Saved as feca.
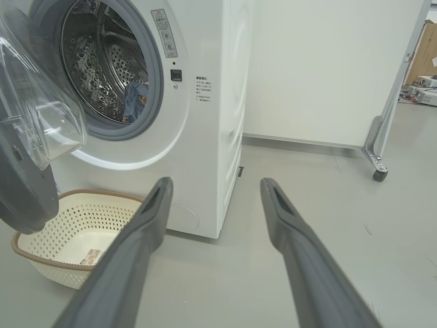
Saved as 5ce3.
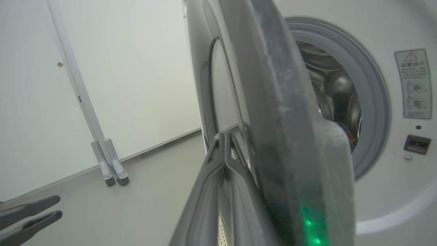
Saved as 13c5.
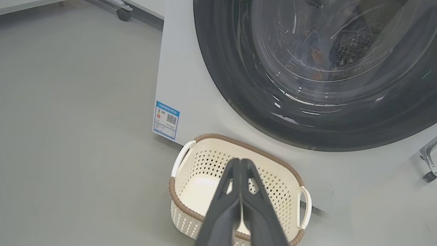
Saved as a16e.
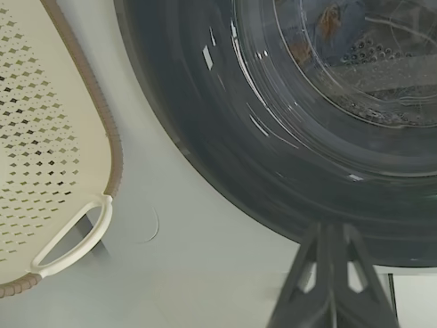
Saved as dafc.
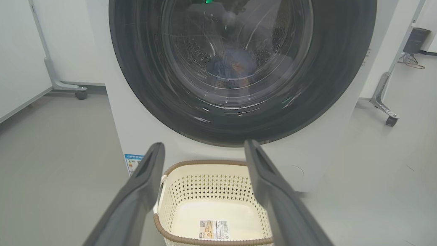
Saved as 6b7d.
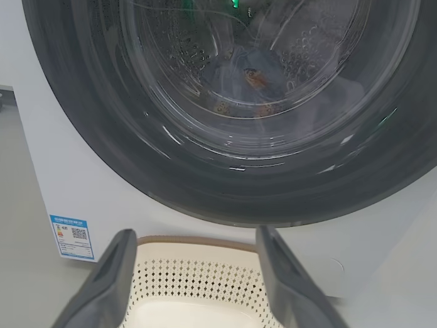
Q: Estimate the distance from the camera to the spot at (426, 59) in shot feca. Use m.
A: It's about 2.423 metres away.
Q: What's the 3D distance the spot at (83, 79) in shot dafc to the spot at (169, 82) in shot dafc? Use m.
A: About 0.863 metres, straight-line.
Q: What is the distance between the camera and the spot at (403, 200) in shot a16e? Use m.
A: Depth: 0.413 metres.
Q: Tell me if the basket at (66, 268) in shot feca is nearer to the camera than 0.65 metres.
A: yes
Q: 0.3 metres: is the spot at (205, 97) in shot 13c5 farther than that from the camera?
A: yes
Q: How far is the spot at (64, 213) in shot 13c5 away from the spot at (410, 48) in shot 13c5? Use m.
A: That's roughly 0.659 metres.
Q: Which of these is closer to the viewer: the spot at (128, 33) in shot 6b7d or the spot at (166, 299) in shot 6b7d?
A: Looks like the spot at (128, 33) in shot 6b7d.
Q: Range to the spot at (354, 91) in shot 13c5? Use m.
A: Approximately 0.407 metres.
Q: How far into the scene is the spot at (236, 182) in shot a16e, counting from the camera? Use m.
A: Looks like 0.447 metres.
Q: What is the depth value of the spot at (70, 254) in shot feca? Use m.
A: Its depth is about 0.590 metres.
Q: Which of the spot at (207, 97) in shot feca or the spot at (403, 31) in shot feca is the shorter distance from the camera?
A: The spot at (207, 97) in shot feca is the nearer one.
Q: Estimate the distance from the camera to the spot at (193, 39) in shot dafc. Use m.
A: Its depth is about 0.454 metres.
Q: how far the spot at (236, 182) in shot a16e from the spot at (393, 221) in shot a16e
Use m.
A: That's roughly 0.162 metres.
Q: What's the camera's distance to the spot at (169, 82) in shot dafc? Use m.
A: It's about 0.459 metres away.
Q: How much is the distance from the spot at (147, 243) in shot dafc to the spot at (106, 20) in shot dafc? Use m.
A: It comes to 0.500 metres.
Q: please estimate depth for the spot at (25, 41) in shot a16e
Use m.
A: I'd estimate 0.470 metres.
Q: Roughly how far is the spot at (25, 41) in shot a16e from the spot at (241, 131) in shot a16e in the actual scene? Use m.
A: Just about 0.223 metres.
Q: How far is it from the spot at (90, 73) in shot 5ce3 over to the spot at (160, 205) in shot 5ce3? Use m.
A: approx 0.691 metres
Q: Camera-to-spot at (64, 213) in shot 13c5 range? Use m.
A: 0.399 metres.
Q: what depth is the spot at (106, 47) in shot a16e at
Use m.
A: About 0.467 metres.
